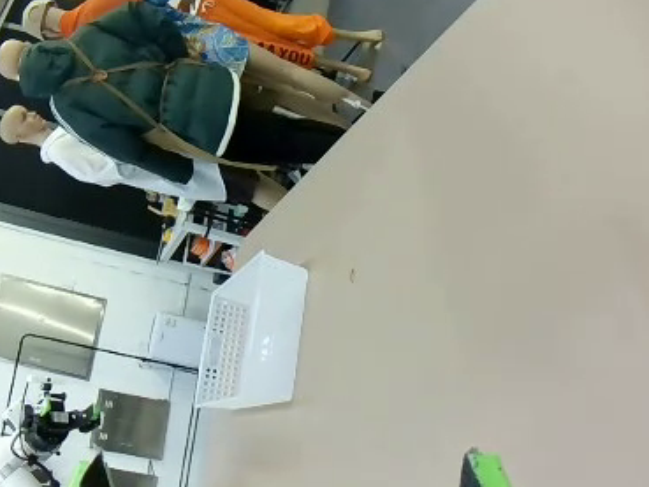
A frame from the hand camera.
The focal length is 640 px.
Question: Please report the distance between the lens and the spot at pixel 322,408.
Answer: Roughly 2.5 feet.

Question: Please verify whether the lens is less than 19 feet from the spot at pixel 229,248.
Answer: Yes.

Question: Pick the nearer of the spot at pixel 301,2 and the spot at pixel 41,252.
Answer: The spot at pixel 41,252.

Question: Less than 20 feet from the camera: is that where the spot at pixel 143,373 is?
Answer: Yes.

Question: The spot at pixel 375,116 is how far from the camera?
Answer: Roughly 2.7 feet.

Question: does the spot at pixel 53,324 exceed 30 feet in distance from the camera
Answer: No.

Question: Between the spot at pixel 375,116 and the spot at pixel 53,324, what's the distance?
Answer: Roughly 12.5 feet.

